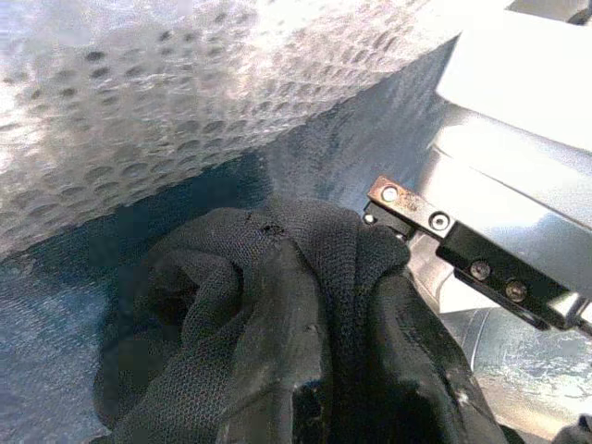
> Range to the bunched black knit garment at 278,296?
Around 0.069 meters
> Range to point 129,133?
Around 0.095 meters
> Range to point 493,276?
Around 0.093 meters
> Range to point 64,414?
Around 0.199 meters
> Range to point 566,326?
Around 0.086 meters
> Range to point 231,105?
Around 0.111 meters
